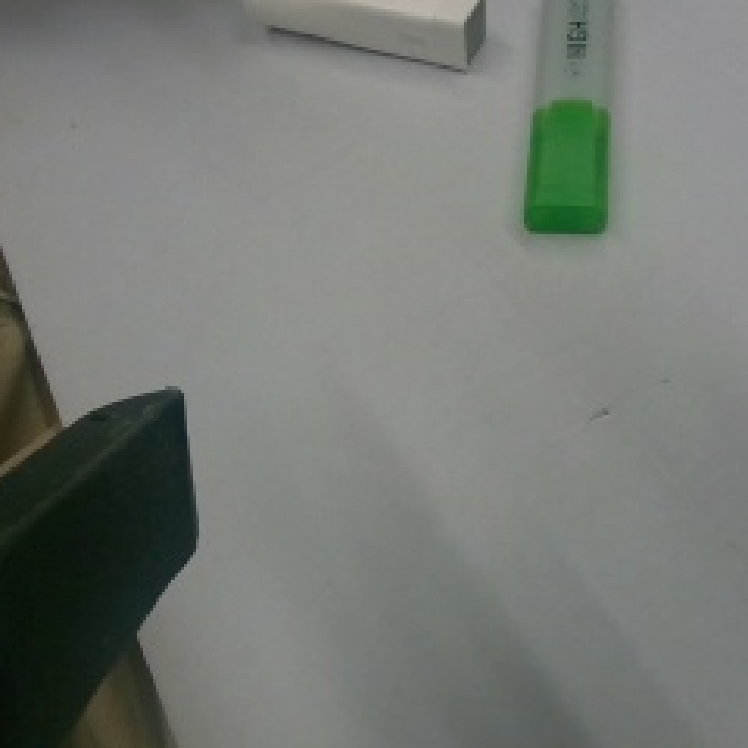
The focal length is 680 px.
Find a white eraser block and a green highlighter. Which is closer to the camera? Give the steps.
White eraser block: pixel (419, 38), depth ~ 23.7 cm
Green highlighter: pixel (565, 210), depth ~ 19.3 cm
Compare the depths: 19.3 < 23.7
Closer to the camera: green highlighter
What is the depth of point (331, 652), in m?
0.15
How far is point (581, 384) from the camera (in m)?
0.17
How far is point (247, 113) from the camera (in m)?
0.24
